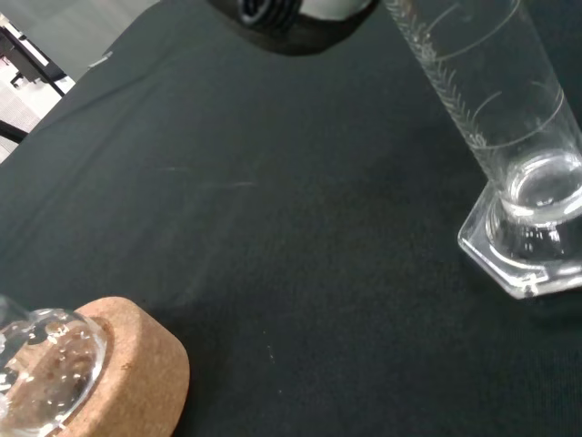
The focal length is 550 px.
camera proximity the point at (374, 241) vs the point at (373, 421) ... The point at (373, 421)
dist the point at (374, 241) to the point at (187, 194) ... 6.2 inches
closest between the point at (187, 194) and the point at (187, 62) ... The point at (187, 194)
closer to camera (the point at (164, 205) vs the point at (125, 342)) ... The point at (125, 342)
the point at (367, 322)–the point at (373, 421) distance ... 1.4 inches
the point at (367, 322) distance to camera ... 7.4 inches
